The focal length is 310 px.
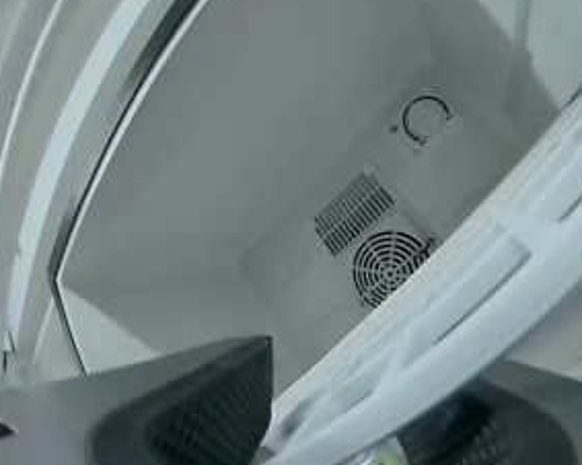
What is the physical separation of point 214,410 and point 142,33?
1054 millimetres

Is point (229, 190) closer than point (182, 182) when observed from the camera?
No

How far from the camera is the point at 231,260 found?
0.39 m

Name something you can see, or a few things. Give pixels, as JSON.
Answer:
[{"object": "shelf", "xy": [558, 188]}]

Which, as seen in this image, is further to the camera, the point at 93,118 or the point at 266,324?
the point at 93,118

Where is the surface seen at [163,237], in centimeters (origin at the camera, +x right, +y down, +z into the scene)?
(-11.5, 0.6, 27.4)

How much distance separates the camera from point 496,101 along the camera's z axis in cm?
19.7

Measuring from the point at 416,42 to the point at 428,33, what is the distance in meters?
0.01

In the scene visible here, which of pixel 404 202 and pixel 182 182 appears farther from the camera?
pixel 404 202

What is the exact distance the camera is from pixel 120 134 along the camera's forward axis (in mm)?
170

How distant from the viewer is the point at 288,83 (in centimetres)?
19.9

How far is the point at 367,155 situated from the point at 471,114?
0.356 feet

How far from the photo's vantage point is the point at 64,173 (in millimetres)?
1049

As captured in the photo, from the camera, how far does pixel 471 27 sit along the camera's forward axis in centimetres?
13.6

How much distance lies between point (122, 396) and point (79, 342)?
22.1 centimetres

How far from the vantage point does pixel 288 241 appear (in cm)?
35.6

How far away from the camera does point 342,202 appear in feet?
1.03

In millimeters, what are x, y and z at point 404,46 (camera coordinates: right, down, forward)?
(91, -153, 214)
